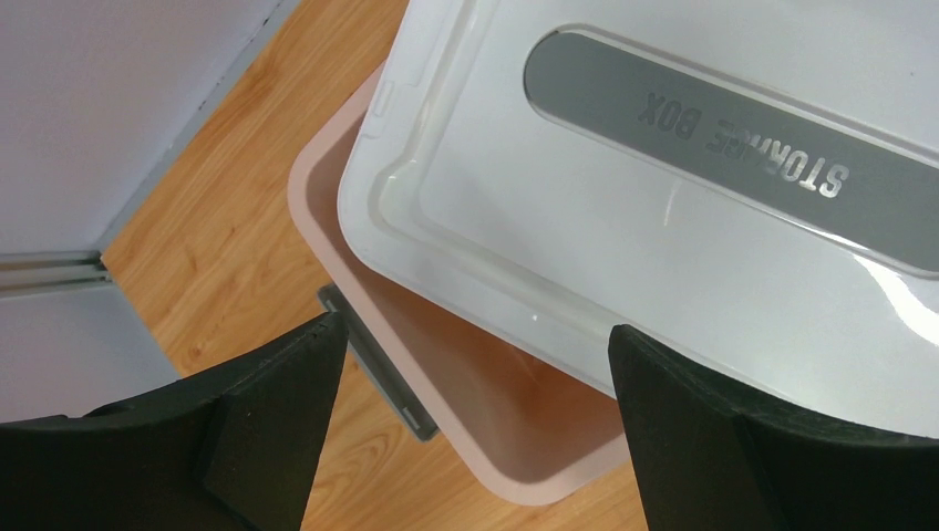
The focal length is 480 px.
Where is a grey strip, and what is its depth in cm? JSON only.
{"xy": [819, 177], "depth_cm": 16.3}
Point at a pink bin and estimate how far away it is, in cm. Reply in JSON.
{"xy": [529, 425], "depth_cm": 26.8}
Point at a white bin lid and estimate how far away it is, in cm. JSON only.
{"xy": [643, 163], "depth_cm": 18.0}
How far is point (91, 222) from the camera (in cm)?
48.2
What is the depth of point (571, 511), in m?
0.369
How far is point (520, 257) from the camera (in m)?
0.198
